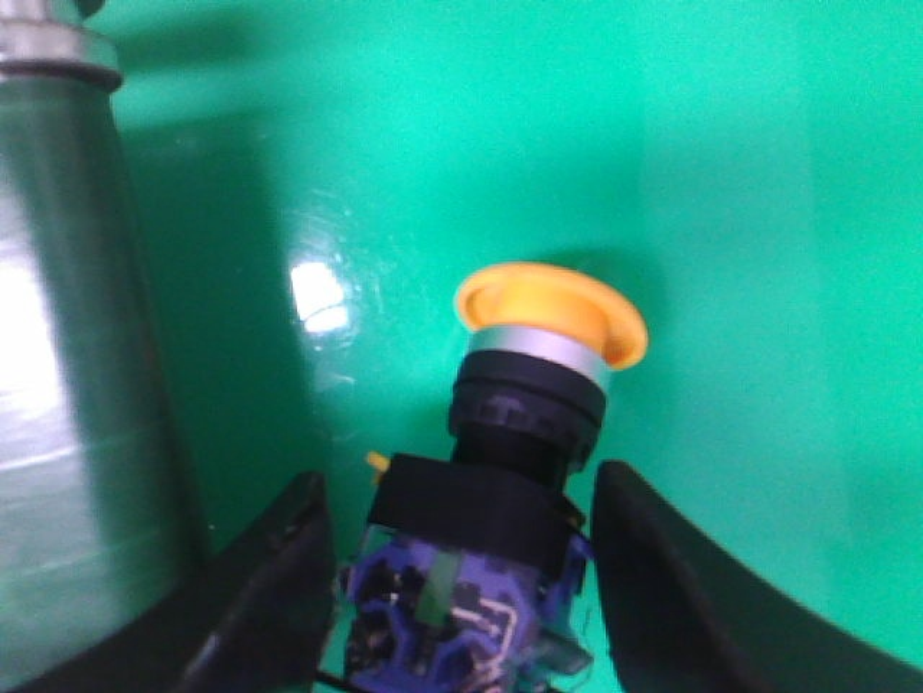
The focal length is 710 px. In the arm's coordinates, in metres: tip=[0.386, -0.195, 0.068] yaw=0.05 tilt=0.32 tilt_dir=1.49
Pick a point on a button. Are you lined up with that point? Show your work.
Button: at (527, 419)
Where the gripper would land: (475, 525)
Offset right in the picture ≈ 0.009 m
Offset up in the picture ≈ 0.017 m
Picture right, in the arm's axes = (cos(yaw), sin(yaw)) = (cos(0.05), sin(0.05)) = (0.999, 0.050)
Picture up, in the arm's axes = (-sin(yaw), cos(yaw)) = (-0.050, 0.999)
Move = offset right × picture right + offset up × picture up = 0.009 × (0.999, 0.050) + 0.017 × (-0.050, 0.999) = (0.008, 0.017) m
Target = tip + move = (0.386, -0.195) + (0.008, 0.017) = (0.394, -0.178) m
Length of the move = √(0.008² + 0.017²) = 0.019 m
Lined up (within 0.02 m)? 0.019 < 0.02, so yes
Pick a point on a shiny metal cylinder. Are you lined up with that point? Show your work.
Shiny metal cylinder: at (72, 363)
Where the gripper would land: (475, 525)
Offset right in the picture ≈ -0.057 m
Offset up in the picture ≈ 0.029 m
Picture right, in the arm's axes = (cos(yaw), sin(yaw)) = (cos(0.05), sin(0.05)) = (0.999, 0.050)
Picture up, in the arm's axes = (-sin(yaw), cos(yaw)) = (-0.050, 0.999)
Move = offset right × picture right + offset up × picture up = -0.057 × (0.999, 0.050) + 0.029 × (-0.050, 0.999) = (-0.058, 0.026) m
Target = tip + move = (0.386, -0.195) + (-0.058, 0.026) = (0.328, -0.169) m
Length of the move = √((-0.058)² + 0.026²) = 0.064 m
Lined up (within 0.02 m)? 0.064 ≥ 0.02, so no
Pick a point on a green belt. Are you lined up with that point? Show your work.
Green belt: at (721, 173)
Where the gripper would land: (475, 525)
Offset right in the picture ≈ 0.063 m
Offset up in the picture ≈ 0.066 m
Picture right, in the arm's axes = (cos(yaw), sin(yaw)) = (cos(0.05), sin(0.05)) = (0.999, 0.050)
Picture up, in the arm's axes = (-sin(yaw), cos(yaw)) = (-0.050, 0.999)
Move = offset right × picture right + offset up × picture up = 0.063 × (0.999, 0.050) + 0.066 × (-0.050, 0.999) = (0.060, 0.069) m
Target = tip + move = (0.386, -0.195) + (0.060, 0.069) = (0.446, -0.126) m
Length of the move = √(0.060² + 0.069²) = 0.091 m
Lined up (within 0.02 m)? 0.091 ≥ 0.02, so no
